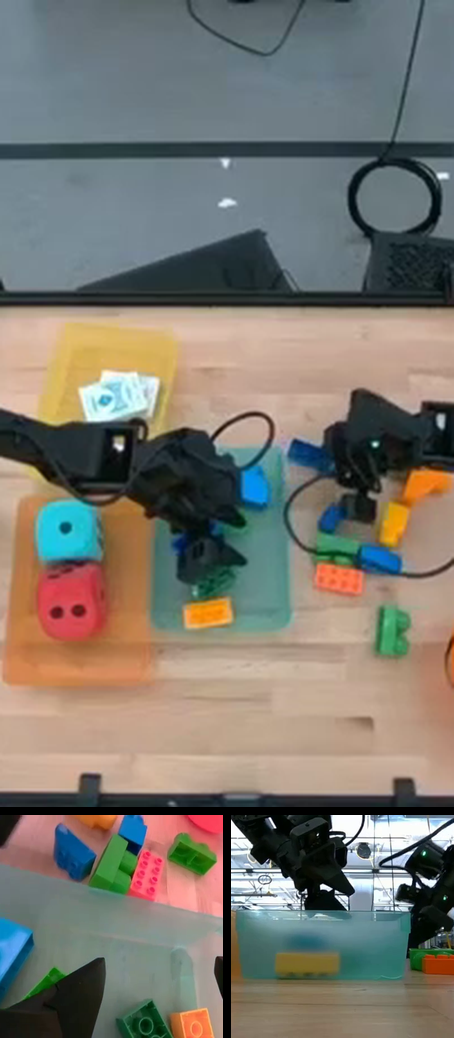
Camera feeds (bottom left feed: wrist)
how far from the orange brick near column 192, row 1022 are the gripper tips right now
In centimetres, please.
10.8
